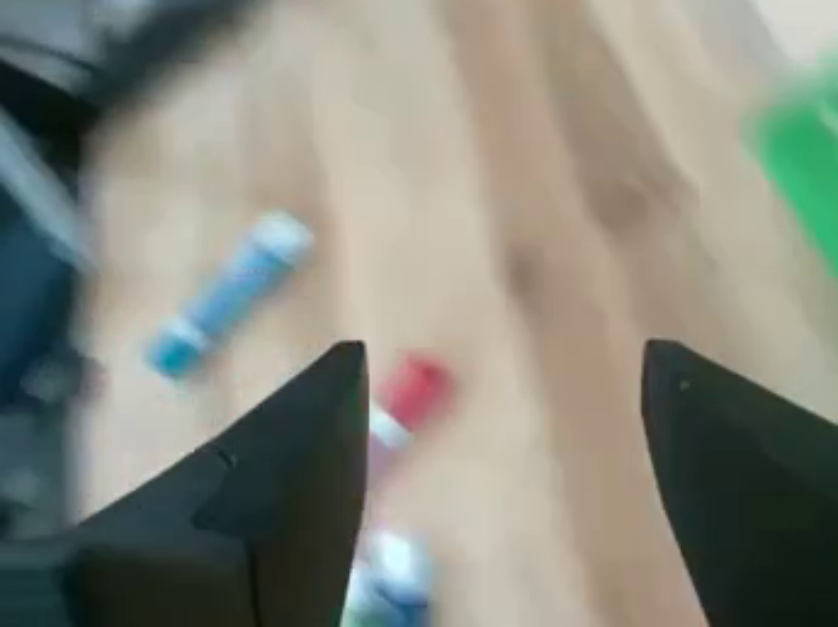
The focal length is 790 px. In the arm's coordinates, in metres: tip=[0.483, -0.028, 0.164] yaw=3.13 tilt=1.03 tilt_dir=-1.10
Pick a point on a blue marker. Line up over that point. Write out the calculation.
Blue marker: at (278, 241)
Spot straight below the gripper: (822, 521)
Gap right in the image ≈ -0.226 m
Gap up in the image ≈ 0.156 m
Image right, in the arm's axes = (cos(yaw), sin(yaw)) = (cos(3.13), sin(3.13)) = (-1.000, 0.012)
Image up, in the arm's axes = (-sin(yaw), cos(yaw)) = (-0.012, -1.000)
Move = gap right × image right + gap up × image up = -0.226 × (-1.000, 0.012) + 0.156 × (-0.012, -1.000) = (0.224, -0.159) m
Goal = tip + move = (0.483, -0.028) + (0.224, -0.159) = (0.707, -0.187) m
Distance to move = √(0.224² + (-0.159)²) = 0.275 m
Lined up already (within 0.02 m)? 0.275 ≥ 0.02, so no
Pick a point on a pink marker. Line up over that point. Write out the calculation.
Pink marker: at (414, 397)
Spot straight below the gripper: (822, 521)
Gap right in the image ≈ -0.141 m
Gap up in the image ≈ 0.060 m
Image right, in the arm's axes = (cos(yaw), sin(yaw)) = (cos(3.13), sin(3.13)) = (-1.000, 0.012)
Image up, in the arm's axes = (-sin(yaw), cos(yaw)) = (-0.012, -1.000)
Move = gap right × image right + gap up × image up = -0.141 × (-1.000, 0.012) + 0.060 × (-0.012, -1.000) = (0.140, -0.062) m
Goal = tip + move = (0.483, -0.028) + (0.140, -0.062) = (0.623, -0.090) m
Distance to move = √(0.140² + (-0.062)²) = 0.153 m
Lined up already (within 0.02 m)? 0.153 ≥ 0.02, so no
